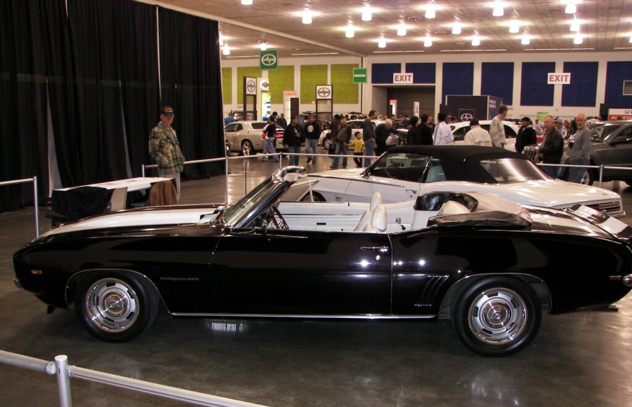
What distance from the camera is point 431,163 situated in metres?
7.68

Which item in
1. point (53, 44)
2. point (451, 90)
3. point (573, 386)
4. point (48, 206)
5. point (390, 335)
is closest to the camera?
point (573, 386)

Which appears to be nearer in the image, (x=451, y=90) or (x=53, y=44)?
(x=53, y=44)

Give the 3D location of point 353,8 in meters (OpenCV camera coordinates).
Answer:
(1.29, -6.74, 19.88)

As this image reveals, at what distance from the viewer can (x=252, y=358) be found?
14.1ft

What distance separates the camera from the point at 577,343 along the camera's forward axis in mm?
4676

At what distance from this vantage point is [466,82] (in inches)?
1454

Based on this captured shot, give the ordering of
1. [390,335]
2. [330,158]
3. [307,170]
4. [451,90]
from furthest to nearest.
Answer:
[451,90] > [330,158] > [307,170] > [390,335]

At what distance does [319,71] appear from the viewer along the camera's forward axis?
1582 inches

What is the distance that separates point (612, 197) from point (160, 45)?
11.6m

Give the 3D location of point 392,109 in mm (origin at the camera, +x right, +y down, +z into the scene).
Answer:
(5204, -6375, 39031)

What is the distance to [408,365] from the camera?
166 inches

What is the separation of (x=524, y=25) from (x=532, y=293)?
22.4m

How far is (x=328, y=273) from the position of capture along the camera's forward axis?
4.24 meters

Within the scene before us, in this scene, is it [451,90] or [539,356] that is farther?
[451,90]

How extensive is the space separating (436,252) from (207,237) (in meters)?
1.74

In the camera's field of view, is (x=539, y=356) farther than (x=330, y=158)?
No

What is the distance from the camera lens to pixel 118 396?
12.4ft

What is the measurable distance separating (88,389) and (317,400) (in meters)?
1.56

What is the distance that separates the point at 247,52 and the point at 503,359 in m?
34.4

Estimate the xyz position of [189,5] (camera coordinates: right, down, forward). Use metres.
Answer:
(-4.07, -6.36, 18.48)

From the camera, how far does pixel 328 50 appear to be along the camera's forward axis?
34.1m

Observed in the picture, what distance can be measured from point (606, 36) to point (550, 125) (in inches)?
737
